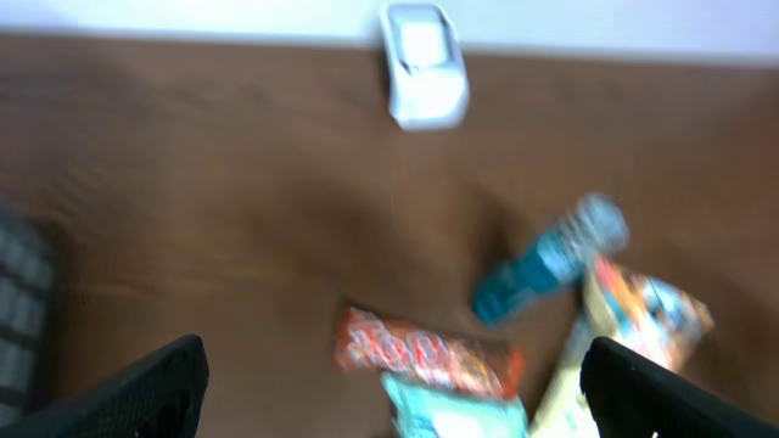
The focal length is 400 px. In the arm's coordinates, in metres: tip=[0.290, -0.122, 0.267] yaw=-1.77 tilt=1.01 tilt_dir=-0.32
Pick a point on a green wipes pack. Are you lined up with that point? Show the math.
Green wipes pack: at (436, 414)
Where the gripper would land if lowered vertically: (327, 427)
Gap right in the picture ≈ 0.084 m
Gap up in the picture ≈ 0.010 m
Picture right, in the arm's axes = (cos(yaw), sin(yaw)) = (cos(-1.77), sin(-1.77)) = (-0.198, -0.980)
Picture up, in the arm's axes = (-sin(yaw), cos(yaw)) = (0.980, -0.198)
Move = gap right × picture right + gap up × picture up = 0.084 × (-0.198, -0.980) + 0.010 × (0.980, -0.198) = (-0.007, -0.084) m
Target = tip + move = (0.290, -0.122) + (-0.007, -0.084) = (0.283, -0.206) m
Distance to move = √((-0.007)² + (-0.084)²) = 0.084 m
Lined up (within 0.02 m)? 0.084 ≥ 0.02, so no
